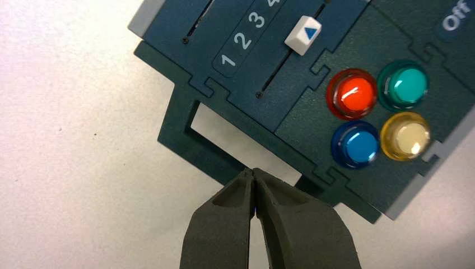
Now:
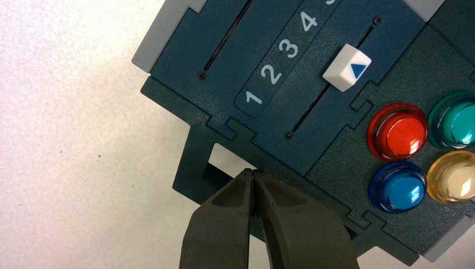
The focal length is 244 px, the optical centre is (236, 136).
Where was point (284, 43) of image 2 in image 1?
[253, 16]
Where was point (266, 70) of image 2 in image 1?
[239, 37]
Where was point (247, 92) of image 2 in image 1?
[222, 55]
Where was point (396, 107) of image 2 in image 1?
[349, 72]
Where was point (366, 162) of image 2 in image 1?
[327, 121]
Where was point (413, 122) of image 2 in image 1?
[362, 83]
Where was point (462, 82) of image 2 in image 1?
[403, 53]
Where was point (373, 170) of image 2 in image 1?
[334, 128]
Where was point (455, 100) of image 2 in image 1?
[397, 67]
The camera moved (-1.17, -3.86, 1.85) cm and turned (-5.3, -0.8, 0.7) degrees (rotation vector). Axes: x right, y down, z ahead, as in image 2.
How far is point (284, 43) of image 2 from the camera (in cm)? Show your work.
Same point in image 1: (253, 16)
Lens distortion: small
Corrected for the turn = (253, 16) rotated by (5.3, 0.8, -0.7) degrees = (256, -14)
Shift in y = -14 − 43 = -57 px
Pixels from centre = -14 − 136 = -150 px
Depth = (focal length × move down − pixels from centre × move ahead) / shift = (244 × (-3.86) − (-150) × 1.85) / (-57) = (-941.84 − (-277.5)) / (-57) = -664.34 / (-57) = 11.7 cm
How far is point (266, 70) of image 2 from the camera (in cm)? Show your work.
Same point in image 1: (239, 37)
Lens distortion: small
Corrected for the turn = (239, 37) rotated by (5.3, 0.8, -0.7) degrees = (241, 10)
Shift in y = 10 − 70 = -60 px
Pixels from centre = 10 − 136 = -126 px
Depth = (focal length × move down − pixels from centre × move ahead) / shift = (244 × (-3.86) − (-126) × 1.85) / (-60) = (-941.84 − (-233.1)) / (-60) = -708.74 / (-60) = 11.8 cm
